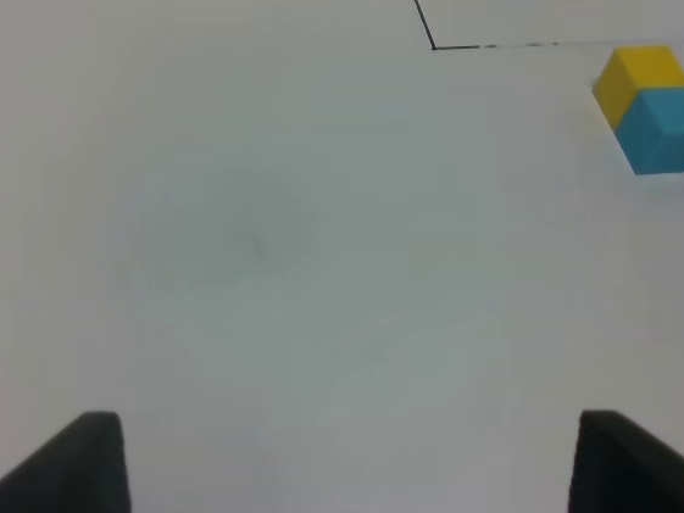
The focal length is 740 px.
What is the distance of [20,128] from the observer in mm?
433

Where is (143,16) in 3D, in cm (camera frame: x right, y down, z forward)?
(-13.5, -16.3, 50.5)

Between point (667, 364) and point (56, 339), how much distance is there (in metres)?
0.314

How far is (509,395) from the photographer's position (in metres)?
0.375

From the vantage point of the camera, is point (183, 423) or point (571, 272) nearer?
point (183, 423)

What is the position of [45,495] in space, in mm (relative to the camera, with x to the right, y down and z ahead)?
(-37, 29, 92)

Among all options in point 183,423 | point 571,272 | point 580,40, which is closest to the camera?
point 183,423

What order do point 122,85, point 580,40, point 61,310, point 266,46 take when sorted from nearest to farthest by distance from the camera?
point 61,310, point 122,85, point 266,46, point 580,40

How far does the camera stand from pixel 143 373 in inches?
13.99

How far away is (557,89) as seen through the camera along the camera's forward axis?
0.519 m

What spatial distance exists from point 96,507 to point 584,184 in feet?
1.365

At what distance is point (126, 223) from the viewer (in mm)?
404

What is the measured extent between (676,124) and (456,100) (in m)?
0.136

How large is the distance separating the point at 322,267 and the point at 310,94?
0.451ft

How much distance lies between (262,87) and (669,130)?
0.254 metres

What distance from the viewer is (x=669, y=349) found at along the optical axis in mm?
404

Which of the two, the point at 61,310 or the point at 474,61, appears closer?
the point at 61,310

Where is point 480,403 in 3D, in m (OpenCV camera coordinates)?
(0.069, 0.074, 0.370)

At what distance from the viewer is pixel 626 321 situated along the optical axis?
41.1cm

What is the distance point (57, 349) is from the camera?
0.357 m

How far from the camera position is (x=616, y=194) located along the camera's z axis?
0.468 m

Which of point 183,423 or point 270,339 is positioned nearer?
point 183,423

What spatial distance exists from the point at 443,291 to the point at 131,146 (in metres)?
0.201
